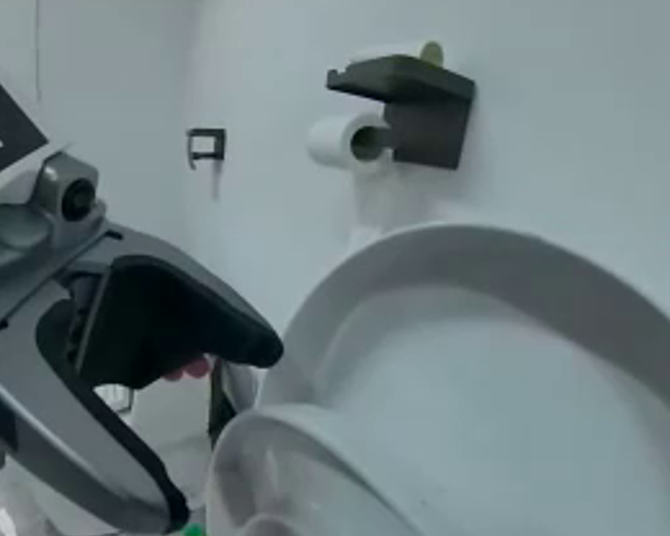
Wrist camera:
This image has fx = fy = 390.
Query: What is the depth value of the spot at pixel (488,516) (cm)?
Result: Around 15.0 cm.
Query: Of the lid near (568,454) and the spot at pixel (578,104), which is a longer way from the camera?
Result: It would be the spot at pixel (578,104).
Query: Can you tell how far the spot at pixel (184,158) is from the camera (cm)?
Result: I'd say 228.0 cm.
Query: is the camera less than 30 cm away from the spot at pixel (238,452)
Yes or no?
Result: yes
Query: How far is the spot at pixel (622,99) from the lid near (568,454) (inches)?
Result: Just about 11.1 in.
